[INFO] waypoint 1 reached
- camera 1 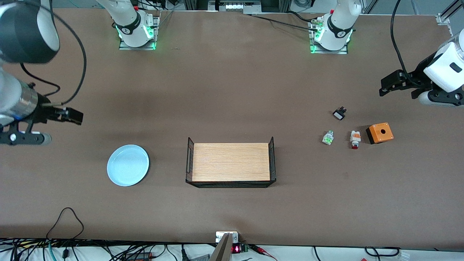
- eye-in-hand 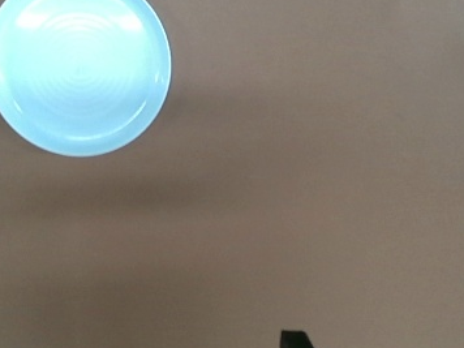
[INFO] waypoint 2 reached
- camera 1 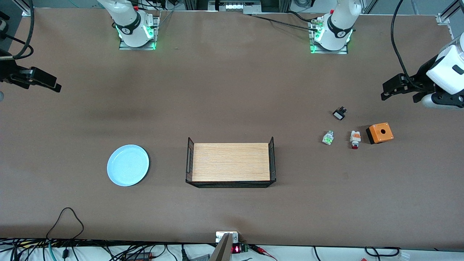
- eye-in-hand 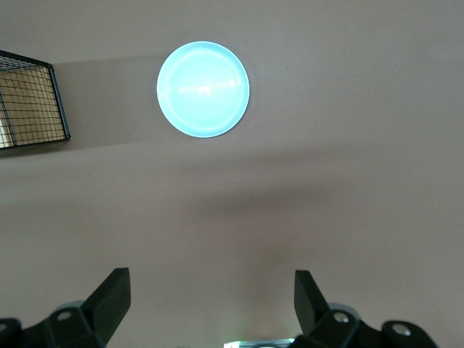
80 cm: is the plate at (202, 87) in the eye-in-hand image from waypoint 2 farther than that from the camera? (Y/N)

N

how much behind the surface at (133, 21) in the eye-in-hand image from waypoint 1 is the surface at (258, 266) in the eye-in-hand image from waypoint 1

11.9 cm.

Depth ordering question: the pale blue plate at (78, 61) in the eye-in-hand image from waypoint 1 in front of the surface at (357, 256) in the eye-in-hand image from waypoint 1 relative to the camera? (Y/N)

Y

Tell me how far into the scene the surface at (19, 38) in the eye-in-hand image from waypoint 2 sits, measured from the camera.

Roughly 56.8 cm from the viewpoint.

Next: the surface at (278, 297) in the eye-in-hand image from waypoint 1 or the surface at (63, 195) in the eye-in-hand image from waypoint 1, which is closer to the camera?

The surface at (63, 195) in the eye-in-hand image from waypoint 1, I think.

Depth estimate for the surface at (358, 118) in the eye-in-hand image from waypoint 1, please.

Its depth is about 60.5 cm.

